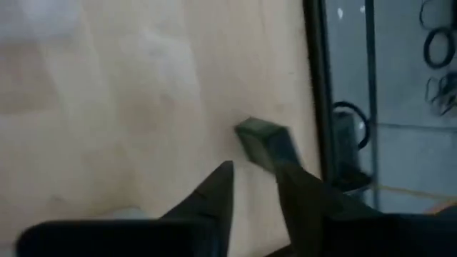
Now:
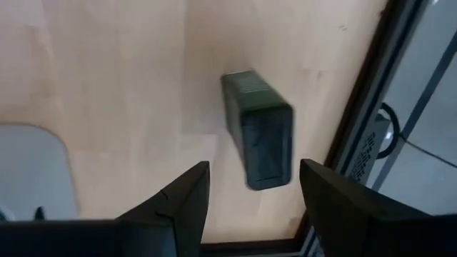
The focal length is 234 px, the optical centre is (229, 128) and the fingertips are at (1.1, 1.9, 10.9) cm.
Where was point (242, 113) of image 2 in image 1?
[264, 141]
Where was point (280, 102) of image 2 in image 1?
[280, 127]
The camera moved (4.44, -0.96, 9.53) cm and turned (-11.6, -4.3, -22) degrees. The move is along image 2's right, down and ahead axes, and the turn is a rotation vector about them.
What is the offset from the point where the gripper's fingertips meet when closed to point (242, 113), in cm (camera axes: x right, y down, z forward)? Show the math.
Match in image 1: (264, 141)
Lens distortion: small
Without the rotation = (264, 141) rotated by (11.6, 4.3, 22) degrees = (283, 110)
Disparity in x = 283 − 242 = 41 px
Pixels from centre = 283 − 229 = 54 px
Depth = (focal length × move right − pixels from centre × move ahead) / disparity = (234 × 4.44 − 54 × 9.53) / 41 = (1038.96 − 514.62) / 41 = 524.34 / 41 = 12.8 cm
Right of the camera = (x − centre x) × depth / focal length = (242 − 229) × 12.8 / 234 = 0.7 cm
Down from the camera = (y − centre y) × depth / focal length = (113 − 128) × 12.8 / 234 = -0.8 cm
Offset = (right, down, depth) − fingertips = (0.7, -0.8, 12.8) − (1.1, 1.9, 10.9) = (-0.4, -2.7, 1.9) cm
Would the fingertips close on that exact spot? no
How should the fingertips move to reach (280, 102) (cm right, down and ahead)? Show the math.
Match in image 1: (280, 127)
Lens distortion: small
Without the rotation = (280, 127) rotated by (11.6, 4.3, 22) degrees = (305, 103)
Disparity in x = 305 − 280 = 25 px
Pixels from centre = 305 − 229 = 76 px
Depth = (focal length × move right − pixels from centre × move ahead) / disparity = (234 × 4.44 − 76 × 9.53) / 25 = (1038.96 − 724.28) / 25 = 314.68 / 25 = 12.6 cm
Right of the camera = (x − centre x) × depth / focal length = (280 − 229) × 12.6 / 234 = 2.7 cm
Down from the camera = (y − centre y) × depth / focal length = (102 − 128) × 12.6 / 234 = -1.4 cm
Offset = (right, down, depth) − fingertips = (2.7, -1.4, 12.6) − (1.1, 1.9, 10.9) = (1.6, -3.3, 1.7) cm
Would the fingertips close on that exact spot? no
